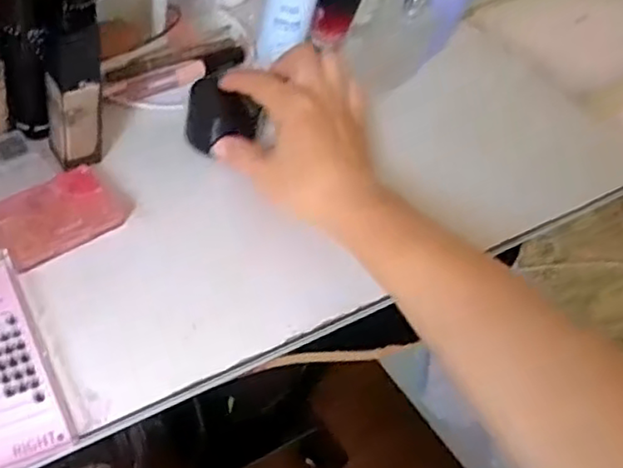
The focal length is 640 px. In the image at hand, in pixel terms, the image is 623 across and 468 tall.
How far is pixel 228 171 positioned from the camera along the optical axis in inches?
19.02

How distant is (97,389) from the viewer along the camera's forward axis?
349 millimetres

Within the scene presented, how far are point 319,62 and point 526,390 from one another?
0.27 m

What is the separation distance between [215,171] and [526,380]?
258 millimetres

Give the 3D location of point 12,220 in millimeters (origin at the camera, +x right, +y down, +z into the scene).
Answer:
(-202, -11, 402)

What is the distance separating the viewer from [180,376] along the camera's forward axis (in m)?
0.38

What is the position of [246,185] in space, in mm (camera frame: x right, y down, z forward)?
(-50, -34, 473)

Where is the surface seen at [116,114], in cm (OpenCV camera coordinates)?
(-15.9, -9.7, 51.0)

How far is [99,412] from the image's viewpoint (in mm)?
340

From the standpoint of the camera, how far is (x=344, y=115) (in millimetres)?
472

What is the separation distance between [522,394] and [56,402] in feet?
0.79

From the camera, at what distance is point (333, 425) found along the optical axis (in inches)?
46.88

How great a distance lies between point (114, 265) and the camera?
40.9 cm

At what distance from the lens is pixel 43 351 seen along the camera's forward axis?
0.35 metres

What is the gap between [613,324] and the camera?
2.860ft

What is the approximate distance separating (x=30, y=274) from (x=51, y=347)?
0.06 m

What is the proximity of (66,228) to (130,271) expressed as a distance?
0.05 metres
